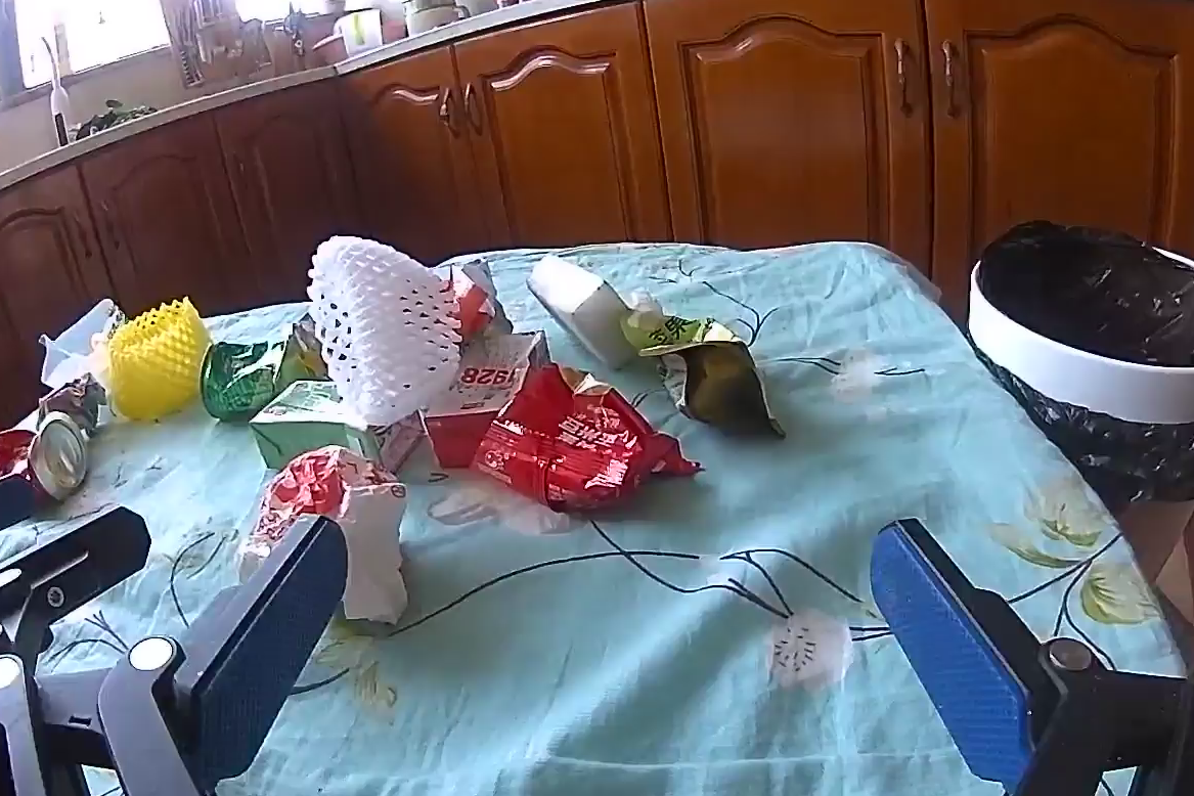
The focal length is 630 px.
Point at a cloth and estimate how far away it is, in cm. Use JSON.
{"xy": [651, 733], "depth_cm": 15.2}
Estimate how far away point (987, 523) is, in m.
0.20
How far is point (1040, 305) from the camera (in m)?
0.36
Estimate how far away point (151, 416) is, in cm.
39.7
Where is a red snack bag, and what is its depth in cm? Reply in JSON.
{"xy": [566, 446], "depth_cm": 25.3}
